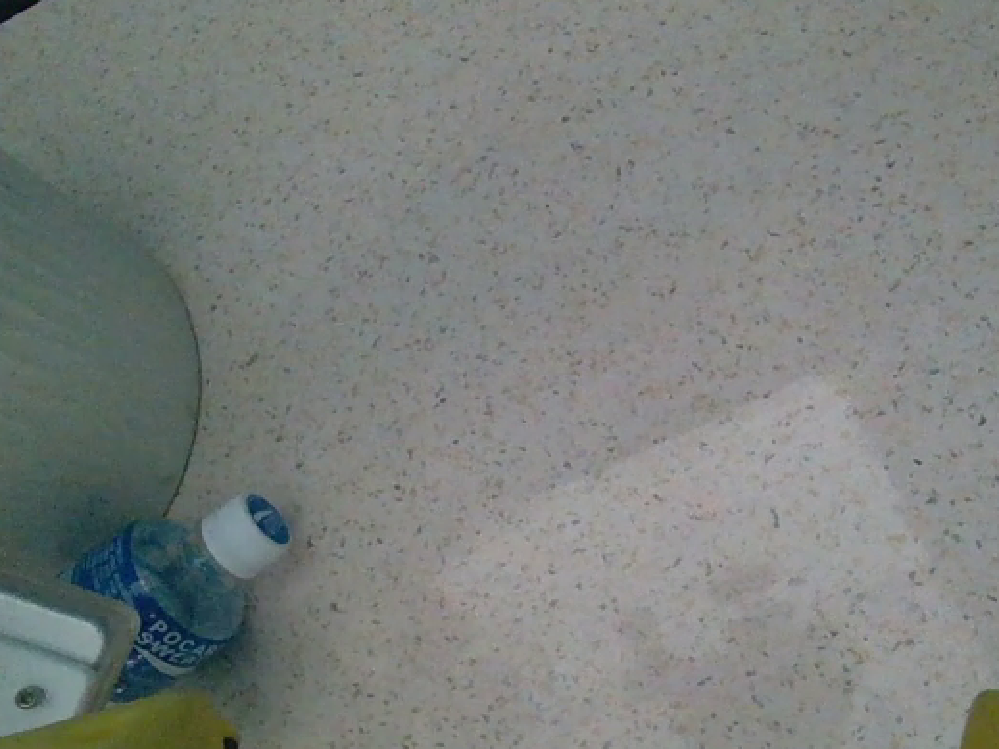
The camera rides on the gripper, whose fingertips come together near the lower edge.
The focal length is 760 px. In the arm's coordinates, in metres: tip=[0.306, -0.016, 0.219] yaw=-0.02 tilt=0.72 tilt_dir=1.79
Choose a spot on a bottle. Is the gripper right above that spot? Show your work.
Bottle: pixel (179, 577)
Where the gripper would land: (699, 665)
Offset right in the picture ≈ -0.196 m
Offset up in the picture ≈ 0.035 m
Picture right, in the arm's axes = (cos(yaw), sin(yaw)) = (cos(-0.02), sin(-0.02)) = (1.000, -0.020)
Picture up, in the arm's axes = (-sin(yaw), cos(yaw)) = (0.020, 1.000)
Move = offset right * picture right + offset up * picture up = -0.196 * (1.000, -0.020) + 0.035 * (0.020, 1.000) = (-0.195, 0.039) m
New position = tip + move = (0.306, -0.016) + (-0.195, 0.039) = (0.111, 0.023) m
Distance to move = sqrt((-0.195)^2 + 0.039^2) = 0.199 m
Lined up (within 0.02 m)? 0.199 >= 0.02, so no
